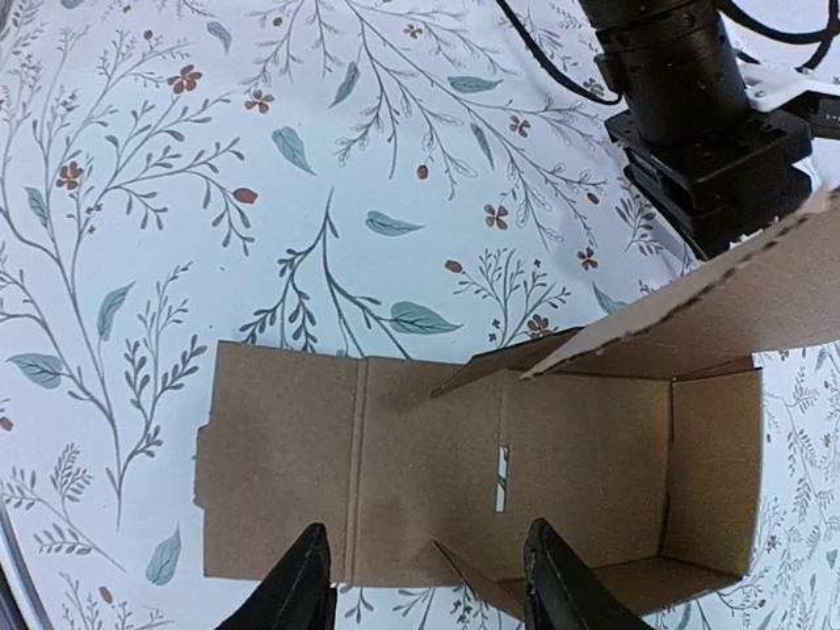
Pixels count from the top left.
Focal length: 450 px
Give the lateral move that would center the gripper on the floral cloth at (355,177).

3.2 cm to the left

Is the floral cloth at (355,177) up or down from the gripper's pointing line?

up

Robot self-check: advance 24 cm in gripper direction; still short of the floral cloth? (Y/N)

N

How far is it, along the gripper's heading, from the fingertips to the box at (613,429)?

approx. 9.9 cm

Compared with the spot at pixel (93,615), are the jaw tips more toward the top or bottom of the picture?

top

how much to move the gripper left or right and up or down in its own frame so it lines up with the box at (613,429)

9.5 cm to the right / 5.2 cm down

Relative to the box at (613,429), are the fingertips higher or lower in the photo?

lower

